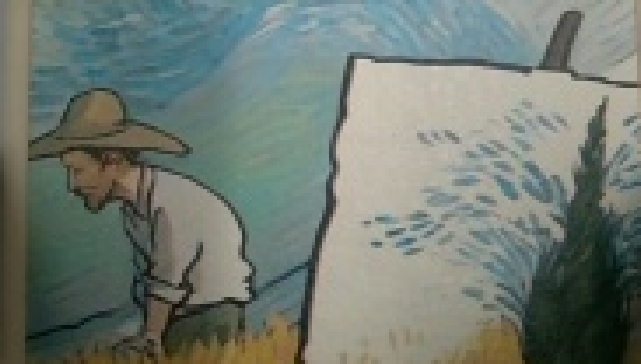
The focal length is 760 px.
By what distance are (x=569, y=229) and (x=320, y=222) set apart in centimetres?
2.6

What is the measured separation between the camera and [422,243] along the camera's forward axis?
8.0 cm

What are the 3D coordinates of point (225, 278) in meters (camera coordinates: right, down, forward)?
(-0.010, 0.010, 0.078)

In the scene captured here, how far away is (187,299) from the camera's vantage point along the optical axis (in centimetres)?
7.8

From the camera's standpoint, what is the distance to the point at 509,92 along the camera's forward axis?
8.2cm

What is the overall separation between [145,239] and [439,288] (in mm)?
31

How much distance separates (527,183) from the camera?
0.082 meters

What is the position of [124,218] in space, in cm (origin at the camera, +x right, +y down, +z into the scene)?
(-2.0, 0.4, 7.7)

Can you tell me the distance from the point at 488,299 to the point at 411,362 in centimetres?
1.0

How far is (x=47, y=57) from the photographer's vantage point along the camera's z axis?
0.252 ft

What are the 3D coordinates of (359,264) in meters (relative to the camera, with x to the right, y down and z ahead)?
(0.004, 0.008, 0.080)

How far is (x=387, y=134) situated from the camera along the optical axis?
8.0 centimetres

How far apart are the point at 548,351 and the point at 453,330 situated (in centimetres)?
1.0

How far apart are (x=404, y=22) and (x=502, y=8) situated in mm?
11

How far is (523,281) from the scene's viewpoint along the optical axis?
0.081m

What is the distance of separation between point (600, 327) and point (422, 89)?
31mm

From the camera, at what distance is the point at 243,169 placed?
0.256 ft

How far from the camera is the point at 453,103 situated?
81mm
